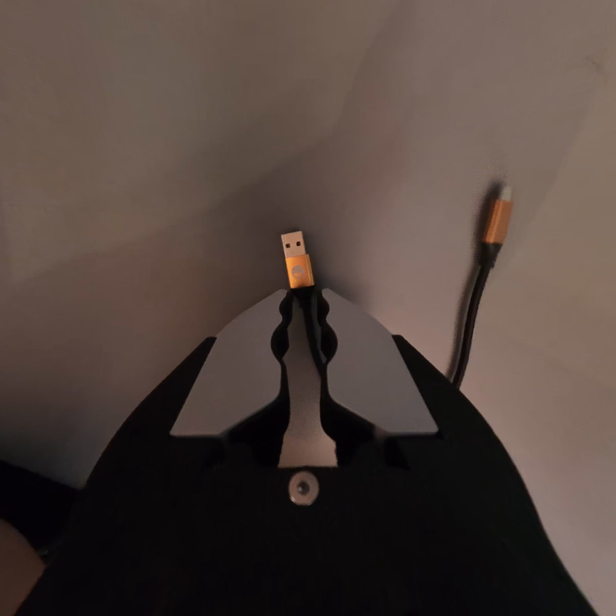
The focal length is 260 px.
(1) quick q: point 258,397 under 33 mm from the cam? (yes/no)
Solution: no
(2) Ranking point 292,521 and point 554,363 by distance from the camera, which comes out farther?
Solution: point 554,363
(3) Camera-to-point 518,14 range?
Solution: about 119 mm
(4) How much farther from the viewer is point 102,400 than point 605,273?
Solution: about 32 mm
